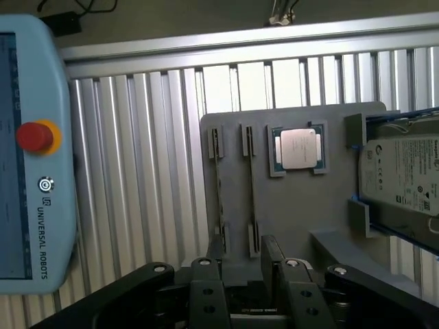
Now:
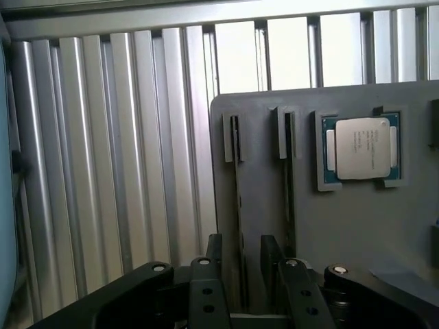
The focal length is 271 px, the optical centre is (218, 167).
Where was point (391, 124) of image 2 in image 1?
[316, 132]
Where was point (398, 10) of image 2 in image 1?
[324, 57]
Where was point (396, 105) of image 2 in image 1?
[320, 120]
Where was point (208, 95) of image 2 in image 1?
[199, 114]
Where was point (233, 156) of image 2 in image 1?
[214, 155]
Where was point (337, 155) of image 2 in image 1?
[282, 153]
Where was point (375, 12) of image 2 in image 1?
[308, 58]
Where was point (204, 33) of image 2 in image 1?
[195, 73]
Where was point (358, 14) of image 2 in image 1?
[297, 59]
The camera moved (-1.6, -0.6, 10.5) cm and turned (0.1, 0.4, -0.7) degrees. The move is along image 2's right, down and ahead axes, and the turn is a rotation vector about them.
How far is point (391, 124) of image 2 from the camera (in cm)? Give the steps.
Match in image 1: (316, 132)
Lens distortion: small
With the camera's turn undone = (316, 132) rotated by (-0.1, -0.4, 0.7) degrees = (314, 134)
Shift in x = 314 - 391 = -77 px
Pixels from centre = 314 - 218 = 96 px
Depth = (focal length × move right - pixels from centre × move ahead) / shift = (271 × (-1.6) - 96 × 10.5) / (-77) = (-433.6 - 1008) / (-77) = -1441.6 / (-77) = 18.7 cm
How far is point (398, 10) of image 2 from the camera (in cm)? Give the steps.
Match in image 1: (324, 57)
Lens distortion: small
With the camera's turn undone = (324, 57) rotated by (-0.1, -0.4, 0.7) degrees = (323, 59)
Shift in x = 323 - 398 = -75 px
Pixels from centre = 323 - 218 = 105 px
Depth = (focal length × move right - pixels from centre × move ahead) / shift = (271 × (-1.6) - 105 × 10.5) / (-75) = (-433.6 - 1102.5) / (-75) = -1536.1 / (-75) = 20.5 cm
